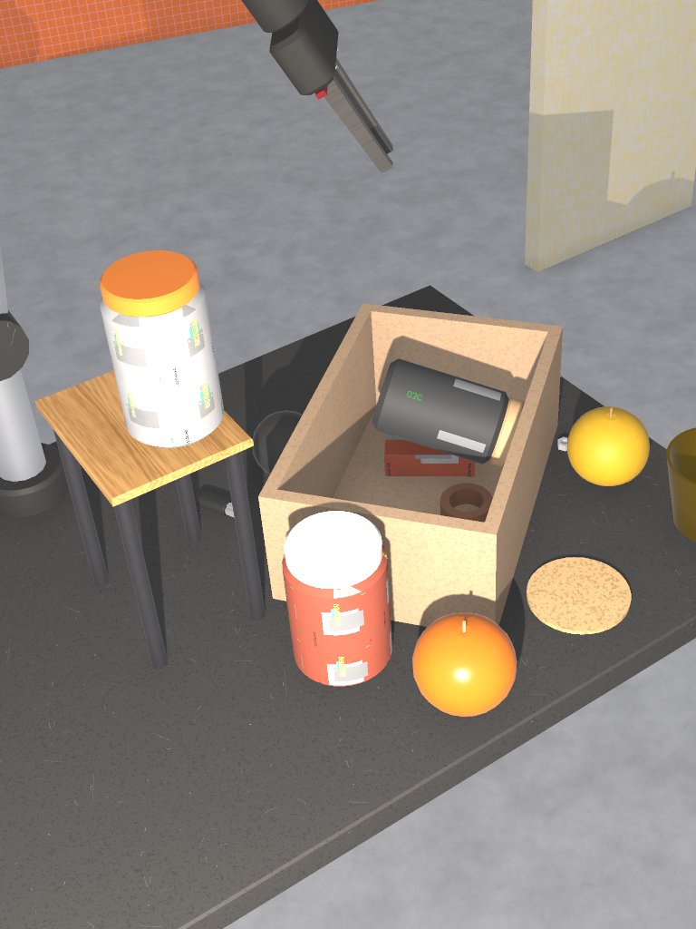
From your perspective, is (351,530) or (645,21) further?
(645,21)

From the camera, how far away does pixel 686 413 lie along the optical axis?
7.804ft

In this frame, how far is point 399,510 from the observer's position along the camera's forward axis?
3.365 feet

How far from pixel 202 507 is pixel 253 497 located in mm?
51

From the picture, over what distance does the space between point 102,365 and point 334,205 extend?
2.586ft

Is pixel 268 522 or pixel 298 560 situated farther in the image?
pixel 268 522

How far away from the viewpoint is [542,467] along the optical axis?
47.96 inches

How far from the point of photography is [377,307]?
1260 millimetres

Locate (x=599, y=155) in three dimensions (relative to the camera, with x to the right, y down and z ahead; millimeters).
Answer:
(536, -657, 2706)

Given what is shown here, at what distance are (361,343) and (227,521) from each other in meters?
0.22

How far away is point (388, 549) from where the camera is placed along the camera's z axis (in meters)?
1.04

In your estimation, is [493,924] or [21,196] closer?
[493,924]

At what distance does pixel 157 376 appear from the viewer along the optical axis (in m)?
0.93

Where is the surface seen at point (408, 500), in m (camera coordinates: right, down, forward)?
(0.057, 0.034, 1.211)

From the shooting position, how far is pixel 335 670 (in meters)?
1.02

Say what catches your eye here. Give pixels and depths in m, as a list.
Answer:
- coaster (578, 595): 1.100 m

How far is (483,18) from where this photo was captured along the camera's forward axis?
396.1 cm

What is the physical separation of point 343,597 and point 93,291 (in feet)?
6.63
